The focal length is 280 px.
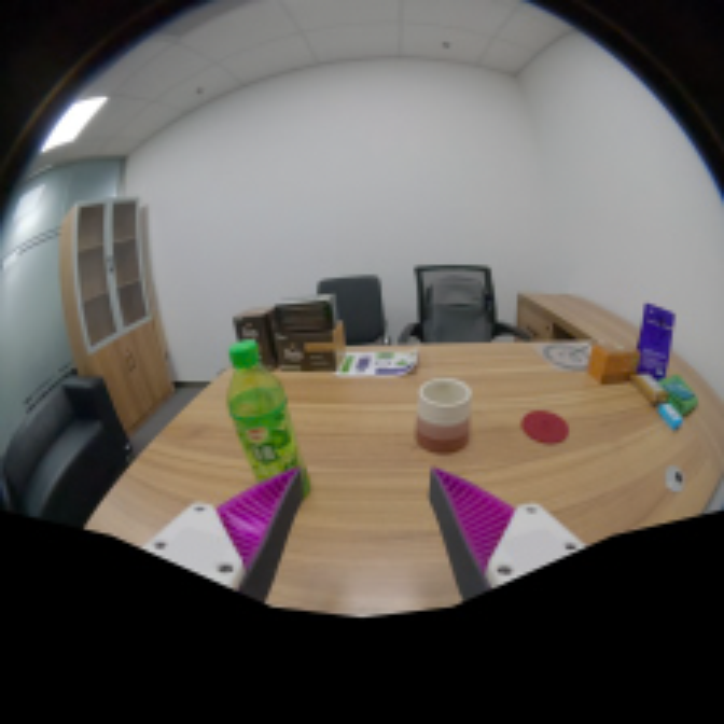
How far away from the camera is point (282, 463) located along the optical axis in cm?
30.2

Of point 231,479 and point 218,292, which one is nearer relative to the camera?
point 231,479

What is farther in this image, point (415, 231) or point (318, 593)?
point (415, 231)

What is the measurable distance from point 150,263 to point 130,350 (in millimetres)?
804

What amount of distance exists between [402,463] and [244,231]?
192.8cm

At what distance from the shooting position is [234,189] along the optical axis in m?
1.601

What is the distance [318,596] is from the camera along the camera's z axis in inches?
8.25

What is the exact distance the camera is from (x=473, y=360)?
695 millimetres

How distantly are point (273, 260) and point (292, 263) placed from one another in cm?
14.7

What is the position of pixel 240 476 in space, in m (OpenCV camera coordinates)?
(-0.190, 0.180, 0.381)

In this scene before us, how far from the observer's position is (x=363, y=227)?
164.4cm

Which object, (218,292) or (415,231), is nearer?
(415,231)

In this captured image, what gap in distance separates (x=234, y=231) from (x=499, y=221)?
1.820 metres

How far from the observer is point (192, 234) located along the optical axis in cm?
175.9

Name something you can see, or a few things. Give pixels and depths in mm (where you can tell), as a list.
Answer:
- wooden table (373, 486): 359 mm
- pale cup (444, 412): 381 mm
- box (298, 334): 658 mm
- small red coaster (547, 421): 425 mm
- green bottle (260, 412): 275 mm
- wooden cabinet (117, 298)

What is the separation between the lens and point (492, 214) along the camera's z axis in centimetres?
149.5

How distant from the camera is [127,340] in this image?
1781mm

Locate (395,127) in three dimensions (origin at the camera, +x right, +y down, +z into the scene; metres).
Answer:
(0.207, -1.498, 1.334)
